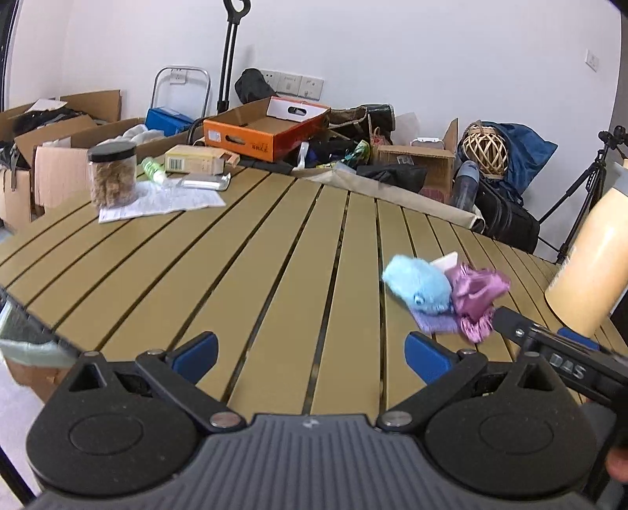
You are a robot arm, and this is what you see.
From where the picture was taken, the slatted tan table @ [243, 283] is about 30.7 cm away.
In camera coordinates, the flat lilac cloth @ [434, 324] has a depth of 30.1 cm.
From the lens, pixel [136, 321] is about 22.8 cm away.
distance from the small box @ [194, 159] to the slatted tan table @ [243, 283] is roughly 35.6 cm
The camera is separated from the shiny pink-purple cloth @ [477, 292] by 27.1 cm.
